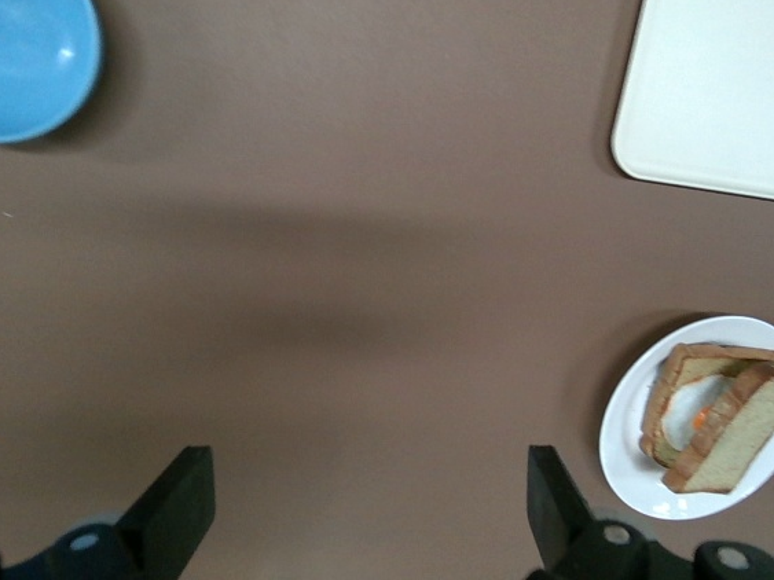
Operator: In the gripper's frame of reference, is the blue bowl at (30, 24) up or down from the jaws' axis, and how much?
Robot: In the gripper frame, the vertical correction needed to align with the blue bowl at (30, 24) is 19.7 cm up.
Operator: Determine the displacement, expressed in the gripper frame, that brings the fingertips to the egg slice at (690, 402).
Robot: Using the gripper's own axes, the move from the fingertips to the egg slice at (690, 402) is 27.6 cm right, 10.2 cm down and 32.2 cm forward.
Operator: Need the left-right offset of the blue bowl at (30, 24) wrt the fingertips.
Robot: Compared with the fingertips, the blue bowl at (30, 24) sits off to the side by 23.4 cm left.
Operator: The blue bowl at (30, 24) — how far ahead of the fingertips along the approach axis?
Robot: Ignoring sideways offset, the blue bowl at (30, 24) is ahead of the fingertips along the gripper's pointing direction by 19.7 cm.
